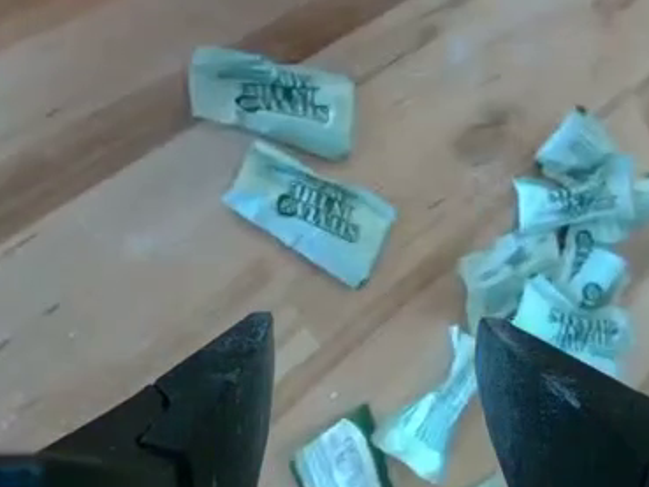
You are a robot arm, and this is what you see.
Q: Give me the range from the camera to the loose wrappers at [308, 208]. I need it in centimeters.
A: Roughly 19.9 cm.
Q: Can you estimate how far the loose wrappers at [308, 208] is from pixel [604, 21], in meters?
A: Roughly 0.187 m.
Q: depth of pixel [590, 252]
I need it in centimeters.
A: Roughly 25.5 cm.
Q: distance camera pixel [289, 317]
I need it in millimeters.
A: Roughly 201 mm.
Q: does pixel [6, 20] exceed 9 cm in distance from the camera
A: Yes.
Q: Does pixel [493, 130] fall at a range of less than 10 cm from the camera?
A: No.
